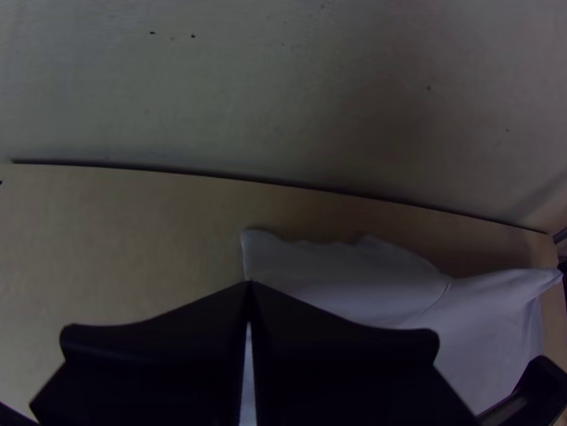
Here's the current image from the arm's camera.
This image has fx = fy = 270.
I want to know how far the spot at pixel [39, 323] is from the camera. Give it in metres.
0.145 metres.
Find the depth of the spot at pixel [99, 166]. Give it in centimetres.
25.3 centimetres.
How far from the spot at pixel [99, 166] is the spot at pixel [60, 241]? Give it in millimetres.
106 millimetres.
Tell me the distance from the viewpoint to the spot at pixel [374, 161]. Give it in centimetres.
28.3 centimetres.
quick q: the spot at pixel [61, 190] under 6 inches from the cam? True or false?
False.
